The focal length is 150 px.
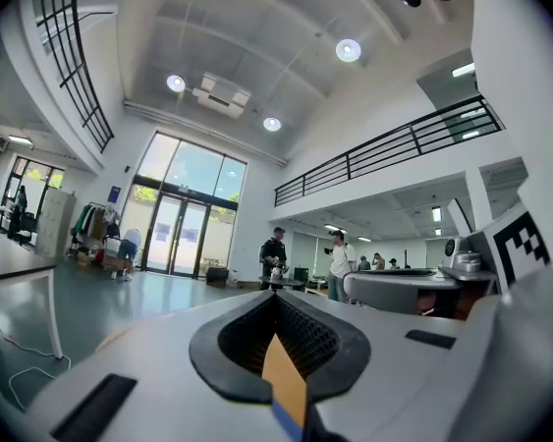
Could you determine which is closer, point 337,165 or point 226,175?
point 337,165

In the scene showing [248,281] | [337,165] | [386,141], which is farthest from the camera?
[248,281]

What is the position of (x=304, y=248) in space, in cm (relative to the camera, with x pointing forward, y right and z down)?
(551.7, 104.2, 102.7)

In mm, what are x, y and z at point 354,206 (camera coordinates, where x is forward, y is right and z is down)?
(3189, 1788, -325)

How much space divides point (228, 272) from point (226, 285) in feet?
1.19

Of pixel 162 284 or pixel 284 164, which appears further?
pixel 284 164

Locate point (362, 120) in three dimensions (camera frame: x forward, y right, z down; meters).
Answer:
(2.599, 1.894, -2.190)

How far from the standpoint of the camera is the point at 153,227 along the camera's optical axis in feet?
10.72

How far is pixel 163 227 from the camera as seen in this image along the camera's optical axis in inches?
134.45

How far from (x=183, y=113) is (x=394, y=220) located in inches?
268.91

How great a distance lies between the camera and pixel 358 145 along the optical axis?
2659 millimetres

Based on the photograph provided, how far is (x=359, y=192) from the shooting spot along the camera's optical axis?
2458 mm

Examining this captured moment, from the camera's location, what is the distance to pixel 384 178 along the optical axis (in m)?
2.10

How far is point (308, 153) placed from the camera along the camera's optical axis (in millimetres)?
3984

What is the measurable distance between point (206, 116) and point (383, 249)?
8.01 meters

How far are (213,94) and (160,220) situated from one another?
345.6cm

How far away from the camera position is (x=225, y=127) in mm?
4152

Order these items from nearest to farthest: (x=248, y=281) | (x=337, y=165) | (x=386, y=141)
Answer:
(x=386, y=141) < (x=337, y=165) < (x=248, y=281)

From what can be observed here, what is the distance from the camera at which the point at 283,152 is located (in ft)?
16.70

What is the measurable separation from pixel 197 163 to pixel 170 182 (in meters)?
1.01

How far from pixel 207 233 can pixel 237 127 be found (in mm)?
3599

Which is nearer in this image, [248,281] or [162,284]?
[162,284]

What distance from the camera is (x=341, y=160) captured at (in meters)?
3.08
